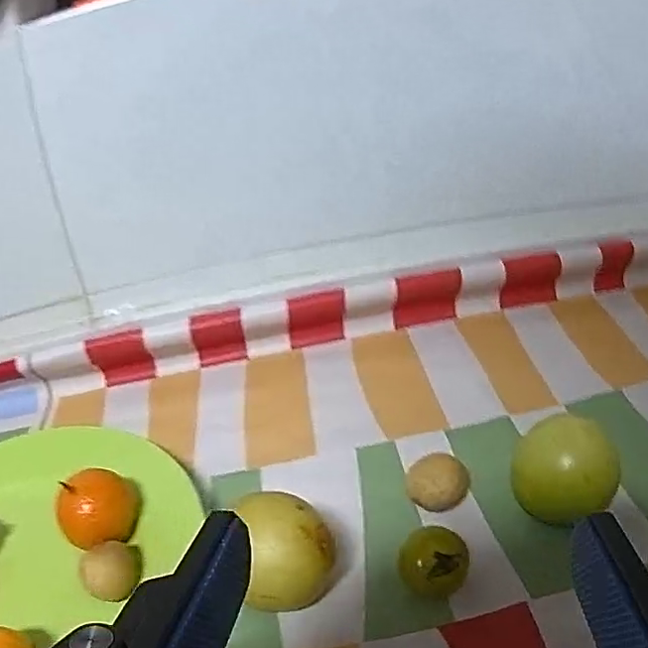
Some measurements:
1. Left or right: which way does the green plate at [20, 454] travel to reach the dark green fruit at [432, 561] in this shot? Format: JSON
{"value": "right"}
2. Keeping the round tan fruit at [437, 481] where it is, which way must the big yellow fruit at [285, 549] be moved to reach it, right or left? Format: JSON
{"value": "right"}
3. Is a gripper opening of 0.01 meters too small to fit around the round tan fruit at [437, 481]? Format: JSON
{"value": true}
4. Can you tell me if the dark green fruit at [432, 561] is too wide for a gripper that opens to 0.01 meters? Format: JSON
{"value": true}
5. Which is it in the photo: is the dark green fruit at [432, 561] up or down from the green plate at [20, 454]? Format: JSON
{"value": "down"}
